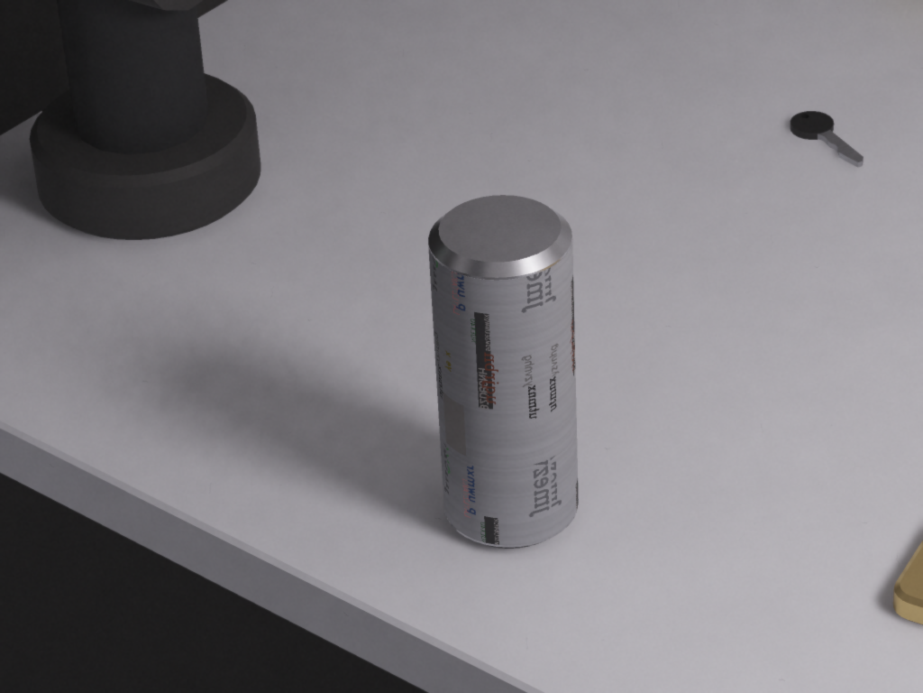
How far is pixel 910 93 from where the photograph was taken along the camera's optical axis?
1.302 meters

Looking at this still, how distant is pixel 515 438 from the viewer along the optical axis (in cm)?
99.8

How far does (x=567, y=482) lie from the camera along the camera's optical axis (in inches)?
40.36

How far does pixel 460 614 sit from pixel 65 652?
21.16 inches

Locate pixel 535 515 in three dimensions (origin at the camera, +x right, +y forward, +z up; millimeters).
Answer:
(29, 1022, -65)

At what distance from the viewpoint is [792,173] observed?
1247 mm

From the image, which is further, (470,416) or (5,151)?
(5,151)

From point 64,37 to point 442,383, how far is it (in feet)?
1.015

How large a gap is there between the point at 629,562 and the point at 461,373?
10.5 centimetres

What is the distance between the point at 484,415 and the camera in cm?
99.3

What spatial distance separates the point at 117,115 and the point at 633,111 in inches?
10.12

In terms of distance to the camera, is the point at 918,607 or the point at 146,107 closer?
the point at 918,607

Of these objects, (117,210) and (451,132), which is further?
(451,132)

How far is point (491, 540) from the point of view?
1.028 meters

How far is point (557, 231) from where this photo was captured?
3.186ft

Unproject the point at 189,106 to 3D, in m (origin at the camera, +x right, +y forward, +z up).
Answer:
(-0.125, 1.220, 0.110)

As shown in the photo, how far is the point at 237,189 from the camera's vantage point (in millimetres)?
1233
